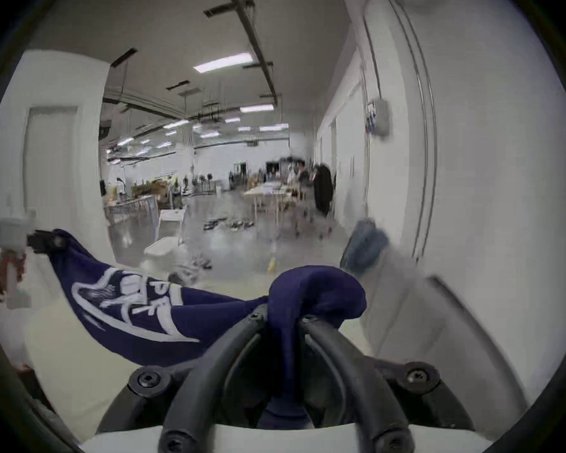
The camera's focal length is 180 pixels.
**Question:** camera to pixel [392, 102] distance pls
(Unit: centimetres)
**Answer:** 110.0 cm

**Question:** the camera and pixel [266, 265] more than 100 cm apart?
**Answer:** Yes

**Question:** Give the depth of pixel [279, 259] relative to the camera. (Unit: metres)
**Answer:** 2.262 m

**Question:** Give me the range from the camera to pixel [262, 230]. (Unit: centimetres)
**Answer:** 328.5 cm

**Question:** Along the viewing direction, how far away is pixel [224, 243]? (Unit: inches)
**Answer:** 107.7 in

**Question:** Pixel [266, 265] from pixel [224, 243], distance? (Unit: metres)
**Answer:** 0.970 m

